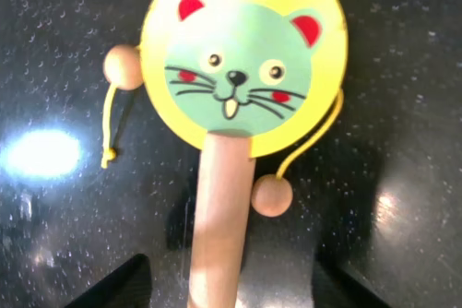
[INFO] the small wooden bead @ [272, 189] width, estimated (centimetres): 1.1
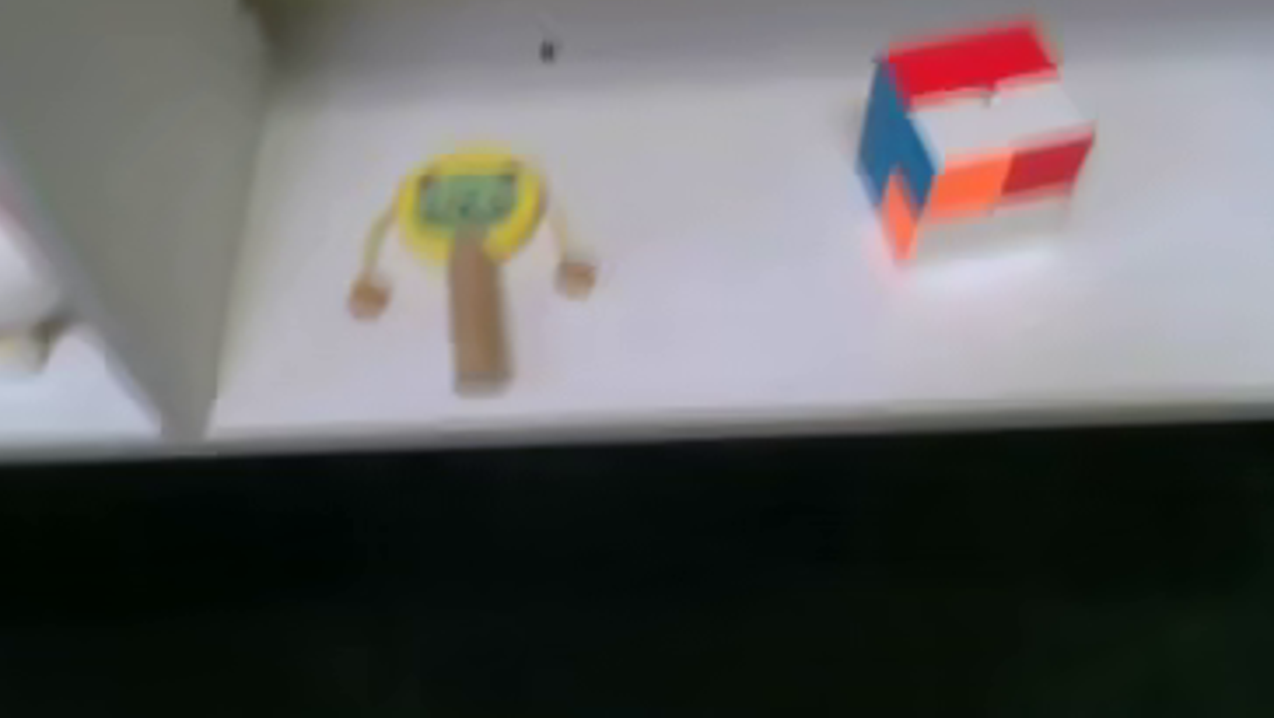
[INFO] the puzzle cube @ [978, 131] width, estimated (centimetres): 6.5
